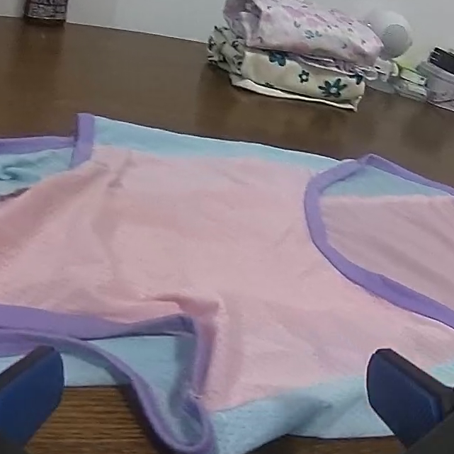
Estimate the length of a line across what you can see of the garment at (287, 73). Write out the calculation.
Real span ≈ 19.9 cm
Edge pixels: (208, 49), (360, 97)
Apparent span = √((360 − 208)² + (97 − 49)²) = 159 px
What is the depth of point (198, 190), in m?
0.332
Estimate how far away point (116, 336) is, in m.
0.209
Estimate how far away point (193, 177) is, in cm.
34.5
